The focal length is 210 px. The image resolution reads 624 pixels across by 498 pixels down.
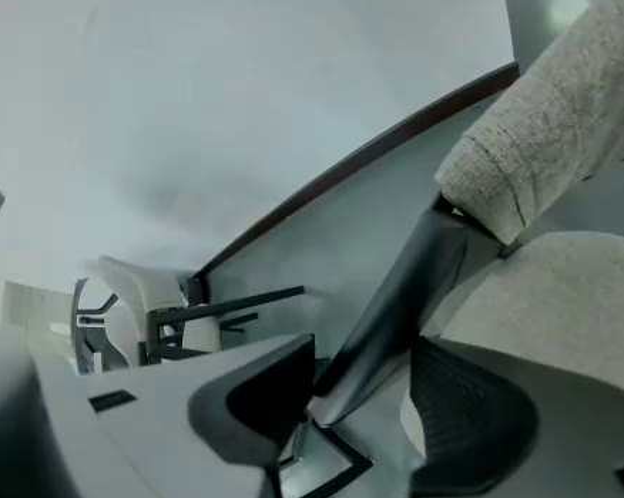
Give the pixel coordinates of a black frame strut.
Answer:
(403, 281)

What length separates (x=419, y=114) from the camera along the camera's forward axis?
611mm

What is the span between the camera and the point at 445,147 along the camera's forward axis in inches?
24.48

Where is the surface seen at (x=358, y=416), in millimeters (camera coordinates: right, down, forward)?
(150, 659, 721)

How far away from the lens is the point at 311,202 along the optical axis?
107.5cm

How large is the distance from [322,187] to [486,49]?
83.5 cm

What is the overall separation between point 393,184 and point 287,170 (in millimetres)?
437

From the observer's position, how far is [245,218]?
1160 millimetres

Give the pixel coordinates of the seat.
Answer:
[603,303]

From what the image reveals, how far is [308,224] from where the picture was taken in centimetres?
106.6

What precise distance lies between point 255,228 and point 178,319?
751 mm

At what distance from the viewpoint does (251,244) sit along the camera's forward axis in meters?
1.431

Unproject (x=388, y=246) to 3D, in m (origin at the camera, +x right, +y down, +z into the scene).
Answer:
(0.274, -0.006, 0.745)

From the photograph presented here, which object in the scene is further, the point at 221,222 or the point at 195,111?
the point at 221,222

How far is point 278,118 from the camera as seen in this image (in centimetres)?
63.4

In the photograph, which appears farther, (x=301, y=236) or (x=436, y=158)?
(x=301, y=236)

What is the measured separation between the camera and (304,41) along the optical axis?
1.342 ft

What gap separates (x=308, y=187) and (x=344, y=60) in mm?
570

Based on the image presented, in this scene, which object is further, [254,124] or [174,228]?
[174,228]
